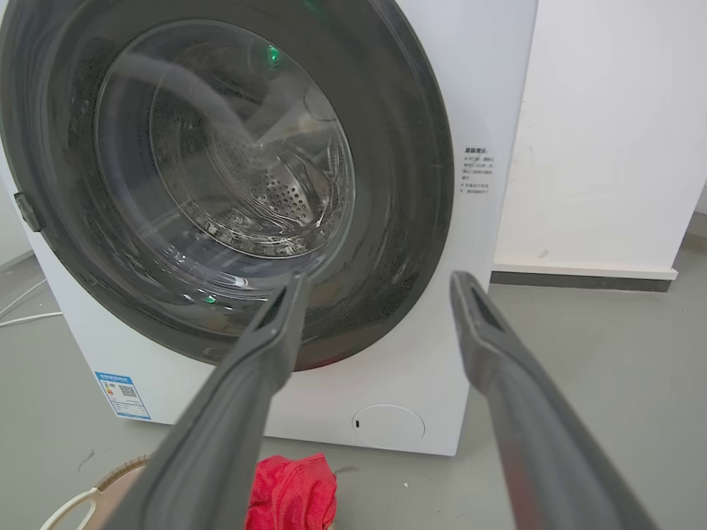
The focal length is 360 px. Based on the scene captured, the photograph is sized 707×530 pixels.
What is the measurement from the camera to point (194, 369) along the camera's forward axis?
58.4cm

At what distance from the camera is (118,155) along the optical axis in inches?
17.32

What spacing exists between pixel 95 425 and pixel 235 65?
721mm

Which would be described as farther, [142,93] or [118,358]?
[118,358]

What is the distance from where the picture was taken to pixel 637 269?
974mm

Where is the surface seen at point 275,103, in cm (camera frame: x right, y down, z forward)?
(-8.4, -17.7, 39.7)

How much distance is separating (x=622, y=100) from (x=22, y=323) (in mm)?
1639

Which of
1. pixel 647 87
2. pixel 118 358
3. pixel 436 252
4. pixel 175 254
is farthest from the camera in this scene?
pixel 647 87

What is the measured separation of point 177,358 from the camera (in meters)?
0.57

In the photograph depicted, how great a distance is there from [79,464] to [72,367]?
300mm

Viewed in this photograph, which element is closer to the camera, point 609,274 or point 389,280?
point 389,280

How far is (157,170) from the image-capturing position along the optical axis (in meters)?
0.47

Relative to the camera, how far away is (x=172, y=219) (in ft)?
1.61

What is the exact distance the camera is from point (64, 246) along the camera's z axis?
1.520 ft

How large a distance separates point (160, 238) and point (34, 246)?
19.6 cm

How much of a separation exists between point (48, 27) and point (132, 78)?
79 mm

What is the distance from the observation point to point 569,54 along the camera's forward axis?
0.76 metres

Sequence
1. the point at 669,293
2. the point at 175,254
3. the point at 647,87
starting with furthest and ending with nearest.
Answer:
the point at 669,293 > the point at 647,87 > the point at 175,254

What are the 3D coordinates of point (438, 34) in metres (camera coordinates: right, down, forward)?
(0.074, -0.201, 0.309)

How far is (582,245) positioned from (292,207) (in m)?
0.87

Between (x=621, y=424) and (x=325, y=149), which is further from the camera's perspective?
(x=621, y=424)

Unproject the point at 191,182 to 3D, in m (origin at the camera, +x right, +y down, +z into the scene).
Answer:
(-0.209, -0.108, 0.480)

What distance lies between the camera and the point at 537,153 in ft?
2.88
